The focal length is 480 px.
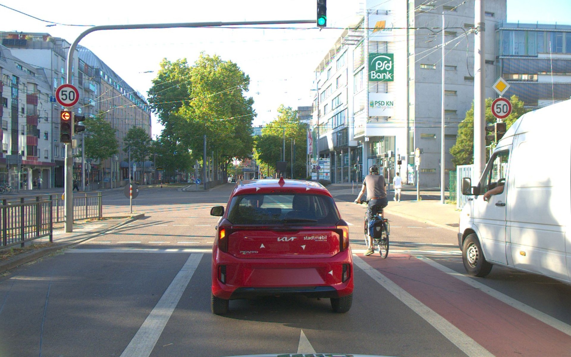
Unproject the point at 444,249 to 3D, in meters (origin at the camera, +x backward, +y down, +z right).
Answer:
(-10.77, 1.57, 3.46)

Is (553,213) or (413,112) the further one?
(413,112)

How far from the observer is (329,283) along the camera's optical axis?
16.7 ft

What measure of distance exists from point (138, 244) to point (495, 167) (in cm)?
765

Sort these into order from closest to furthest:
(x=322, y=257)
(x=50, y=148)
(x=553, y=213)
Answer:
(x=322, y=257) → (x=553, y=213) → (x=50, y=148)

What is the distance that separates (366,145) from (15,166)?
50102 millimetres

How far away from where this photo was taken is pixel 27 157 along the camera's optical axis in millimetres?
66910

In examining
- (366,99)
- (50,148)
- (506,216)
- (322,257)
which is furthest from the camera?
(50,148)

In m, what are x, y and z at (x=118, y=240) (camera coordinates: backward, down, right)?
(-11.52, 1.49, -4.13)

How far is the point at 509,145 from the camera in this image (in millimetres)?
7147

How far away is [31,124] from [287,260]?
72.4 metres

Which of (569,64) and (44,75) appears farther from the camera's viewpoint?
(44,75)

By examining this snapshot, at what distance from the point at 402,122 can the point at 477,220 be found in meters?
61.2

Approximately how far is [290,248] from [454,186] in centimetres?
2336

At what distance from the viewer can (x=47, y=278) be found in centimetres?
721

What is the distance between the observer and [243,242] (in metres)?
5.05

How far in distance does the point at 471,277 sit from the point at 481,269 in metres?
0.22

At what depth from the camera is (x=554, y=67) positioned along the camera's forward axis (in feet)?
216

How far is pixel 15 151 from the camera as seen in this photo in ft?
208

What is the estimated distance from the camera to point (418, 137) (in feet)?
205

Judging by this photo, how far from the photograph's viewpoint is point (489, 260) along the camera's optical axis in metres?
7.63

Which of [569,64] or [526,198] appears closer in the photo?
[526,198]

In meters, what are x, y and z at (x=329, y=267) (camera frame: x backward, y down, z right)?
(-5.11, 0.93, 0.42)
